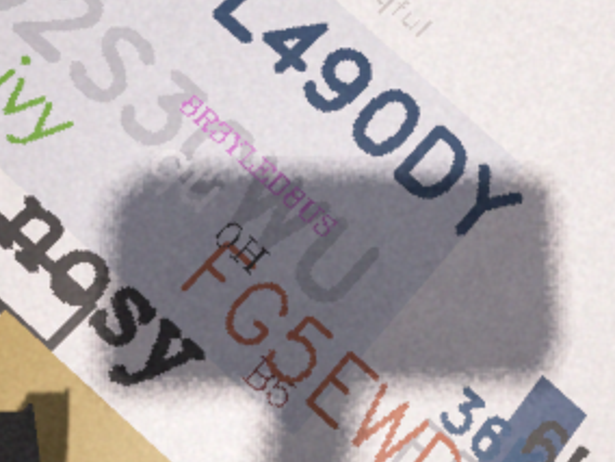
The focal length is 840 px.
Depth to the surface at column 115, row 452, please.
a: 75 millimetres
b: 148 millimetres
b
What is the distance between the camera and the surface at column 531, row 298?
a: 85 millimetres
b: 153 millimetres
b
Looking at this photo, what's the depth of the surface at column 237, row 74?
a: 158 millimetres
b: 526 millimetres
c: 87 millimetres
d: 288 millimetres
a
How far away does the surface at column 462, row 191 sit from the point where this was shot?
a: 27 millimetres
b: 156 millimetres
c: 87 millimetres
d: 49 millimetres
b
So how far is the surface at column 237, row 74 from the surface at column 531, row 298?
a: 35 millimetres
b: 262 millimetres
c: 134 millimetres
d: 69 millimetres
d
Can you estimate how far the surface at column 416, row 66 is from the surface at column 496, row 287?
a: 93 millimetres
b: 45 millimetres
b
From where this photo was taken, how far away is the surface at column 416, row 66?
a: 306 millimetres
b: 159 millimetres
b
